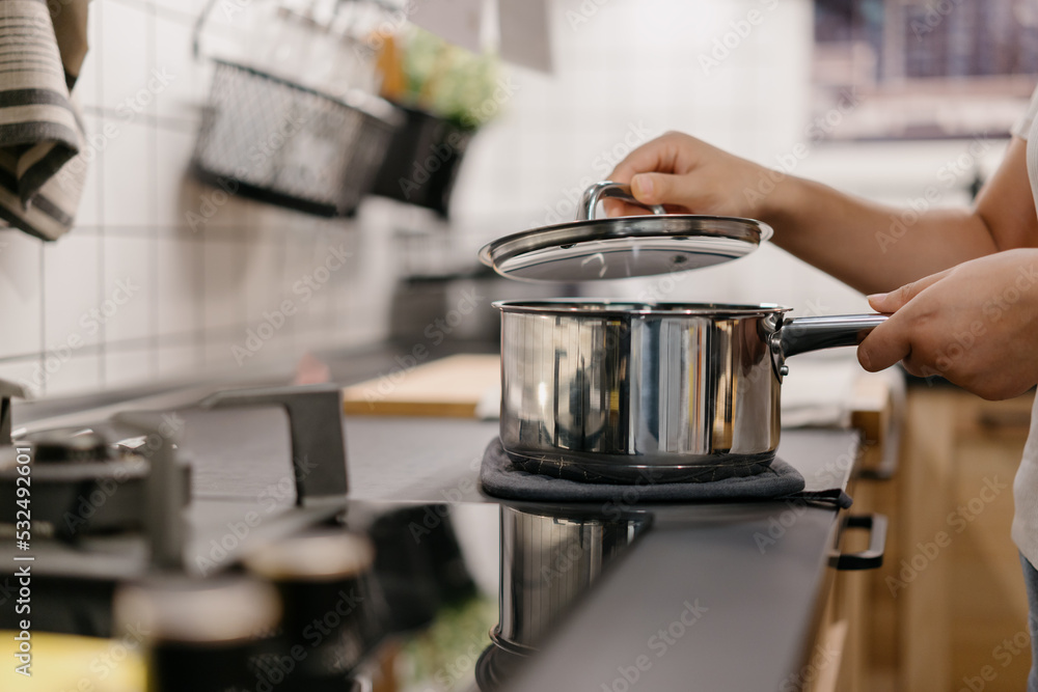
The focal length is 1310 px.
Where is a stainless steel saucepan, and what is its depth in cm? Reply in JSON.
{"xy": [646, 353], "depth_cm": 72.6}
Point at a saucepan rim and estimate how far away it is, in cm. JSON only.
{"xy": [635, 308], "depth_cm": 75.5}
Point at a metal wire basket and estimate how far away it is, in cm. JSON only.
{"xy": [291, 142], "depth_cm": 127.7}
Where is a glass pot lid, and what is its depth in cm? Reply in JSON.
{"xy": [623, 242], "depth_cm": 73.1}
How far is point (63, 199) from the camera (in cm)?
88.8
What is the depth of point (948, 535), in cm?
157.6
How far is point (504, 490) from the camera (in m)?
0.773
